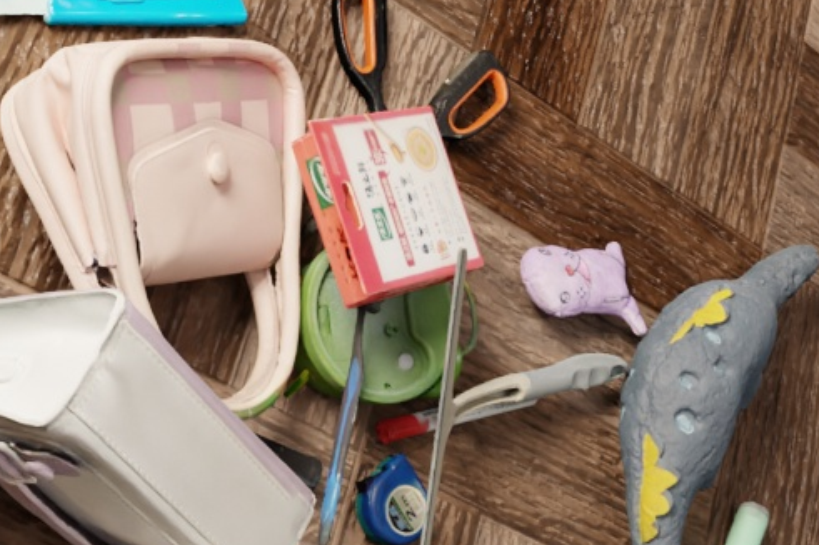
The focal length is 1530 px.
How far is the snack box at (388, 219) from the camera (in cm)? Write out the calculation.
Edge pixels: (356, 114), (415, 290)
Actual size across the line of sight ≈ 11.8 cm
Size in the image = √((415 − 356)² + (290 − 114)²) = 186 px
Depth = focal length × actual size ÷ size in the image = 1530 × 11.8 ÷ 186 = 97.1 cm
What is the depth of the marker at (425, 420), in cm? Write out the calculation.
Edge pixels: (378, 441), (533, 400)
Actual size across the line of sight ≈ 11.5 cm
Size in the image = √((533 − 378)² + (441 − 400)²) = 160 px
Depth = focal length × actual size ÷ size in the image = 1530 × 11.5 ÷ 160 = 110.0 cm
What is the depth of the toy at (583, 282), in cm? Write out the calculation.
Edge pixels: (522, 255), (646, 332)
Actual size across the line of sight ≈ 11.1 cm
Size in the image = √((646 − 522)² + (332 − 255)²) = 146 px
Depth = focal length × actual size ÷ size in the image = 1530 × 11.1 ÷ 146 = 116.3 cm
